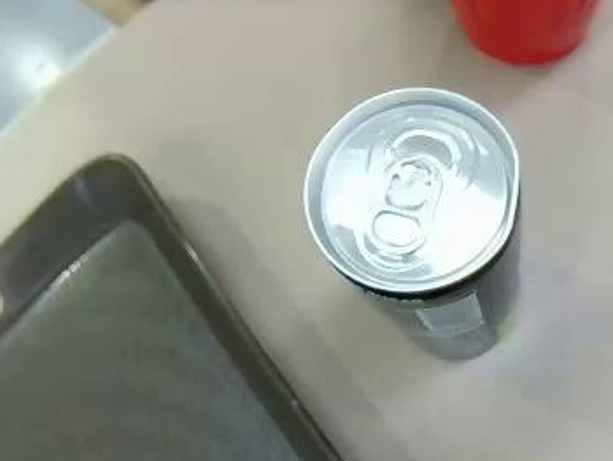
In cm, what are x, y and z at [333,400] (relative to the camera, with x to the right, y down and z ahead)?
(1.0, 6.3, 23.0)

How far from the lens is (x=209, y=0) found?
11.82 inches

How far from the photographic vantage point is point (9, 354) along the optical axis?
0.260 meters

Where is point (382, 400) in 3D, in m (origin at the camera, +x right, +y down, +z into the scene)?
(0.028, 0.063, 0.227)

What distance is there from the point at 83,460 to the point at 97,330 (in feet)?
0.177

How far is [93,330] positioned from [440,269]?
172mm

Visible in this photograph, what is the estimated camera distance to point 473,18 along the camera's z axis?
0.790ft

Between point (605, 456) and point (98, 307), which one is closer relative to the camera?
point (605, 456)

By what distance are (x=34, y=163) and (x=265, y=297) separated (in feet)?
0.447

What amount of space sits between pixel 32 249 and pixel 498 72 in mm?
218

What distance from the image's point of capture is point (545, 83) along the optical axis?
25.9 cm

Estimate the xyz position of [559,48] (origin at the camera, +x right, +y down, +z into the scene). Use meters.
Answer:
(0.106, -0.080, 0.250)

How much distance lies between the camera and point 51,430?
244 mm

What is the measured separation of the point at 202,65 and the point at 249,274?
0.342 feet

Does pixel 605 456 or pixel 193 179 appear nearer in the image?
pixel 605 456

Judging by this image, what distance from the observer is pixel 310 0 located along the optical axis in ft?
0.953

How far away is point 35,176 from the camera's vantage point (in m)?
0.286

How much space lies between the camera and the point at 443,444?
0.218 metres

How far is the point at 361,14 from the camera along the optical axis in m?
0.284

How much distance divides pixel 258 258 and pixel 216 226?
2.3 cm

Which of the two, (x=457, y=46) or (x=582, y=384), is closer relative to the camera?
(x=582, y=384)
